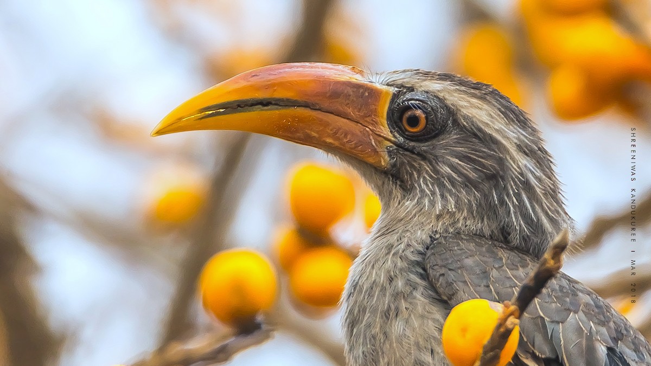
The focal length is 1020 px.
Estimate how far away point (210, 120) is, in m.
0.52
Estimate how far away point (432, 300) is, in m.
0.48
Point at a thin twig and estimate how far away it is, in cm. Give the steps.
Position in the image: (524, 299)
Endpoints: (479, 365), (568, 231)
Size in the image = sqrt((568 - 479)**2 + (365 - 231)**2) = 161 px
True size ~ 5.5 cm
Distance from the camera = focal length * true size / size in the image = 1020 * 5.5 / 161 = 34.8 cm
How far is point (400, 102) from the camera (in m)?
0.52
